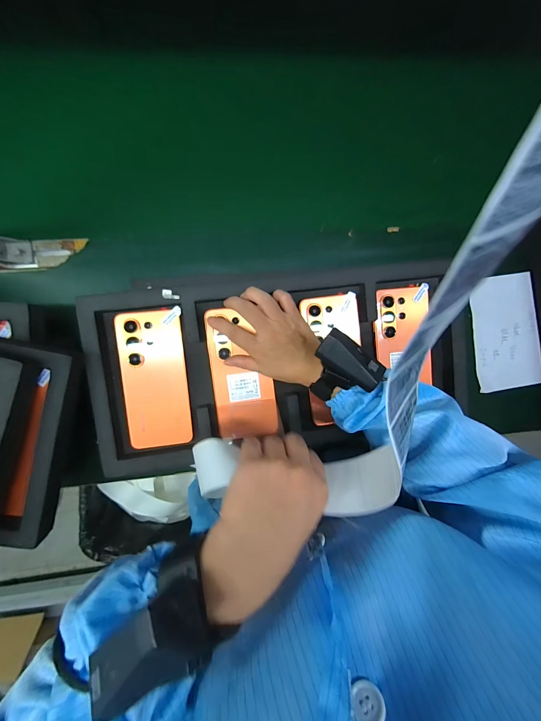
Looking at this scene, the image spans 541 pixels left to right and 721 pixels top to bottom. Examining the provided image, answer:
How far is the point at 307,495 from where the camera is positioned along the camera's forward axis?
213 millimetres

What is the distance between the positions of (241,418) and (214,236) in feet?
1.017

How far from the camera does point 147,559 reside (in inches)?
8.32

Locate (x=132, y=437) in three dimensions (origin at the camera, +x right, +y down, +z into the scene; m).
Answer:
(-0.173, 0.097, 0.367)

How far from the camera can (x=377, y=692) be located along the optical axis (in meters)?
0.167

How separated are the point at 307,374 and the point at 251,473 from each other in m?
0.162

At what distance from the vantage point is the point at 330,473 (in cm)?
26.4

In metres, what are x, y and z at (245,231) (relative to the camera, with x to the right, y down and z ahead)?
(-0.043, -0.219, 0.495)

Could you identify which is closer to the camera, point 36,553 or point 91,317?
point 91,317

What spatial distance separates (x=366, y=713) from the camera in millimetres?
162

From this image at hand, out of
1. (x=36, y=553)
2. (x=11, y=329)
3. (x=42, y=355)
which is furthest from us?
(x=36, y=553)

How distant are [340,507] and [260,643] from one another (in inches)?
4.00

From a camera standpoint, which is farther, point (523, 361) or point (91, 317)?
point (523, 361)

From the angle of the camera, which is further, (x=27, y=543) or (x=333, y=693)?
(x=27, y=543)

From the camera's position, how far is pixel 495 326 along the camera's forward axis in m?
0.531

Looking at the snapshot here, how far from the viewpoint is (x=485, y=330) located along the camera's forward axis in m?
0.529

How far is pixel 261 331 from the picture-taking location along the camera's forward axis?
1.108ft

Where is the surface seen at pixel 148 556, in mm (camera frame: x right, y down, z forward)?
(-89, 144, 213)

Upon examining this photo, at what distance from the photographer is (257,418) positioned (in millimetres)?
382

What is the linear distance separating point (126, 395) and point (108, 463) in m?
0.084

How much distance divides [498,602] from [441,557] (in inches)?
1.45

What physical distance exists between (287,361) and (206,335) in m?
0.110

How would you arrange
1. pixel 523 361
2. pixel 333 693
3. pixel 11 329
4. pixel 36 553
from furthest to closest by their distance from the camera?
pixel 36 553, pixel 523 361, pixel 11 329, pixel 333 693
